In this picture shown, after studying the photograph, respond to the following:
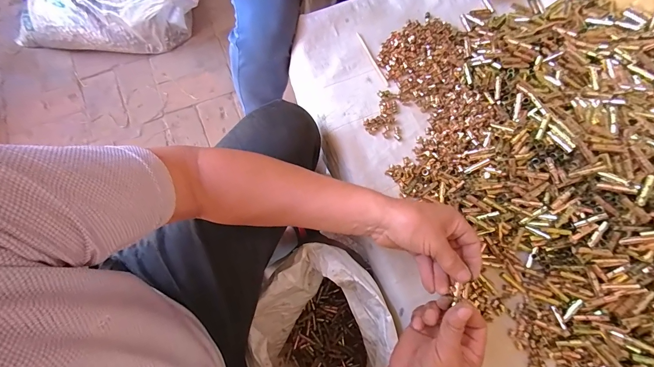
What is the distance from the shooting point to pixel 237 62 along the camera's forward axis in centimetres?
59.1

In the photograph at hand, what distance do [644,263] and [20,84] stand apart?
60.51 inches

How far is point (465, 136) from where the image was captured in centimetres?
52.1

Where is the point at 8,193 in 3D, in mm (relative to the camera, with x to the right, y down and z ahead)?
(-200, 6, 191)

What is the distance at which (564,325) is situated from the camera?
18.49 inches

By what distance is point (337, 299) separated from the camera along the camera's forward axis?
0.726 meters

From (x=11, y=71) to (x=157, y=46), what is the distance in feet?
1.526

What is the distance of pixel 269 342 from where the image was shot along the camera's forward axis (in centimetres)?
62.4

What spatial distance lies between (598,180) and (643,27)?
0.305 meters

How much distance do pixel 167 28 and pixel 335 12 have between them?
690 millimetres

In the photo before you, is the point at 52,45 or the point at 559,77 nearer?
the point at 559,77

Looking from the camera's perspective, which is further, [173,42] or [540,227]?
[173,42]

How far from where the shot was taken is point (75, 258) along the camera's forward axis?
0.236m

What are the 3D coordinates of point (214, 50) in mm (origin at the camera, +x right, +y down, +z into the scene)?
(-374, -439, 1034)

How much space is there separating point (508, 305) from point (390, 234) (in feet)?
0.823

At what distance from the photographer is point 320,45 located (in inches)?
22.73

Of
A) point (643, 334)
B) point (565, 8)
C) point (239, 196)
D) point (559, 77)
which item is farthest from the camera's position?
point (565, 8)

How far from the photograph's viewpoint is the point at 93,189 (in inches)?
9.55

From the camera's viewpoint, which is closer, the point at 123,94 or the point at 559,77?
the point at 559,77

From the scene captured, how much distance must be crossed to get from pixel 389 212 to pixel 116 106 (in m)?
0.972

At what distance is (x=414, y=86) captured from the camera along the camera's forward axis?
57.0 cm

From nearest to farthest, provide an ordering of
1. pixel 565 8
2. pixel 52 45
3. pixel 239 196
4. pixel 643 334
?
pixel 239 196 → pixel 643 334 → pixel 565 8 → pixel 52 45

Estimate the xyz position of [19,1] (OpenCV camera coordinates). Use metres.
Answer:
(-1.008, -0.598, 1.001)
